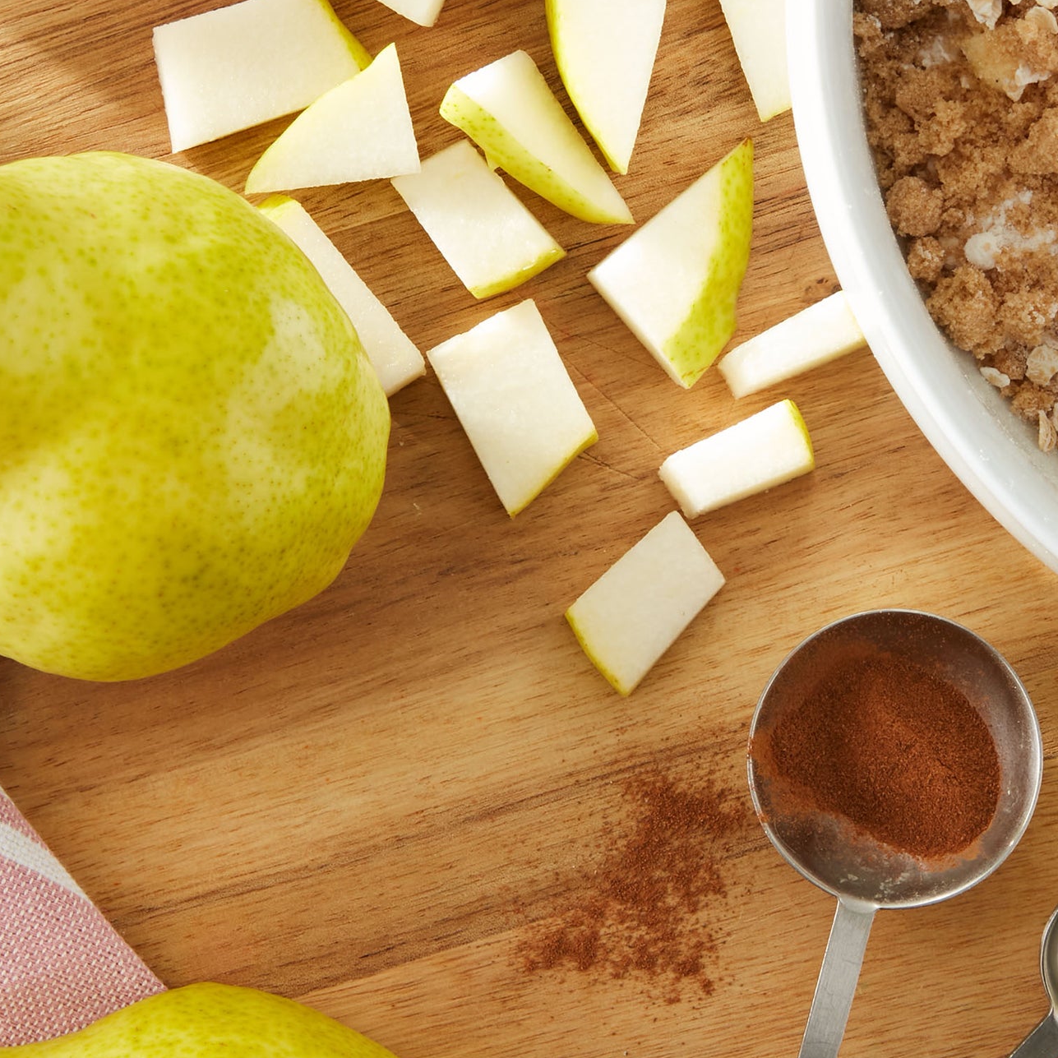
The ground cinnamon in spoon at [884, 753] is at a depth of 42cm.
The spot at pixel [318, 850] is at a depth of 43cm.
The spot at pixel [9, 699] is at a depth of 43cm.
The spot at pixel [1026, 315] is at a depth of 40cm.
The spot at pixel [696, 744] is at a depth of 43cm.
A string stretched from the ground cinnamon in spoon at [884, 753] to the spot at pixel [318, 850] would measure 9cm.
